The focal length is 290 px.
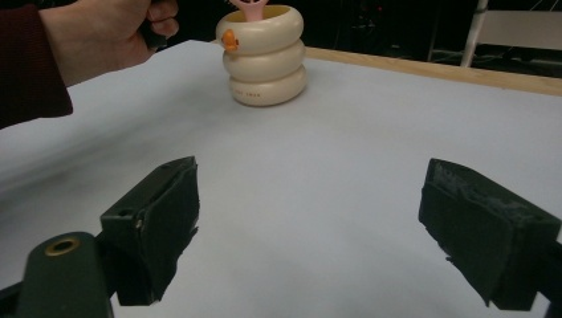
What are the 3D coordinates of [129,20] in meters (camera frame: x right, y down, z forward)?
(-0.130, -0.119, 0.247)

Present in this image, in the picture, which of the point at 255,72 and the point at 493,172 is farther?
the point at 255,72

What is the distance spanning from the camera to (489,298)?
0.224 ft

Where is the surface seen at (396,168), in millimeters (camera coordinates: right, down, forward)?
(98, 9, 243)

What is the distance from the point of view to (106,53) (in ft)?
0.839

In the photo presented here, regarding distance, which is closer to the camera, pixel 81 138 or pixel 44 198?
pixel 44 198

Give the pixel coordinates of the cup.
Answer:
(265,56)

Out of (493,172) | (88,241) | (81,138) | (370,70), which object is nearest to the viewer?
(88,241)

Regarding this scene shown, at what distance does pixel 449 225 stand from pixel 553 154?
0.233m

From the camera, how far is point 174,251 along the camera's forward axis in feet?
0.255

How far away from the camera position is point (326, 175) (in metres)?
0.248

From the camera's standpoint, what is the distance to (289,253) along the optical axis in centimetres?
19.3

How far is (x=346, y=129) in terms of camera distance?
0.300 metres

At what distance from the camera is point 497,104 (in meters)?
0.301

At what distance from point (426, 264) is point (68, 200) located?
11.80 inches

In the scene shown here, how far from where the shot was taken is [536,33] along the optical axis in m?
1.244

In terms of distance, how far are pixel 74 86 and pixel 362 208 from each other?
540mm

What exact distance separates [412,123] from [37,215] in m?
0.363
